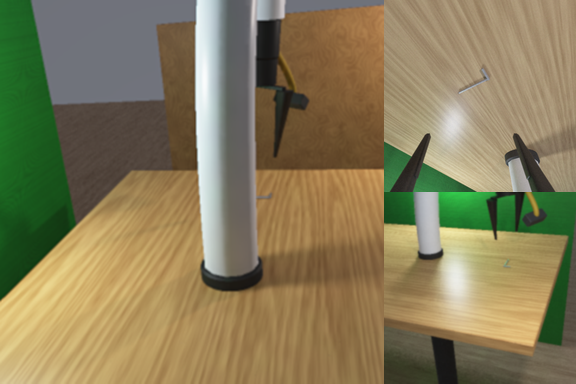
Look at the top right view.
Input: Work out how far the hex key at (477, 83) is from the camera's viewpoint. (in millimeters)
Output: 186mm
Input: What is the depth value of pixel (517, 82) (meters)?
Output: 0.190m
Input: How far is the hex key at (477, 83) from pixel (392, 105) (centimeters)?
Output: 18.2cm
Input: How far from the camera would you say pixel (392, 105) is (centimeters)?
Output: 22.1cm
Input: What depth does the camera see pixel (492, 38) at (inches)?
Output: 5.8in
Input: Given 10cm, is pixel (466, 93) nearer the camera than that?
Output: No
